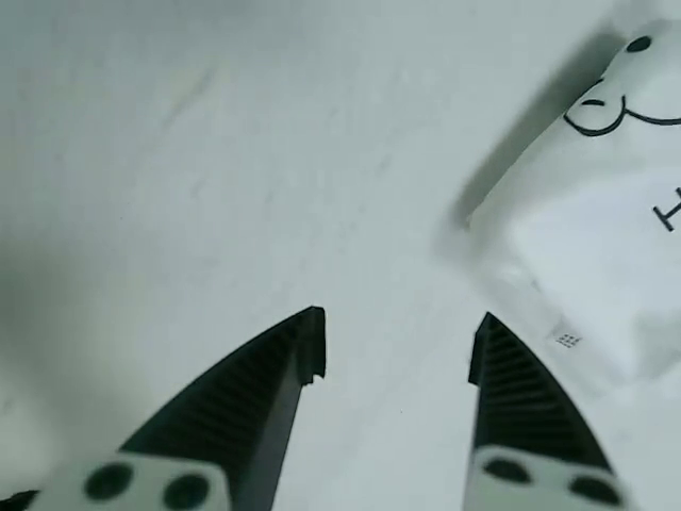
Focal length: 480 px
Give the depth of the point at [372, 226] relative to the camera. Approximately 25.1 centimeters.
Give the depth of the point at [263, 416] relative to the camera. Approximately 9.1 centimeters.
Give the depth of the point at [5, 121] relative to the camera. Approximately 22.3 centimeters.
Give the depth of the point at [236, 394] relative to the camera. Approximately 9.6 centimeters.
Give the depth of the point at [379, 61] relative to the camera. Approximately 23.2 centimeters.
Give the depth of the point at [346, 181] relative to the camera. Approximately 24.4 centimeters.
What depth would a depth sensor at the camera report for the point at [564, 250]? Approximately 23.2 centimeters.
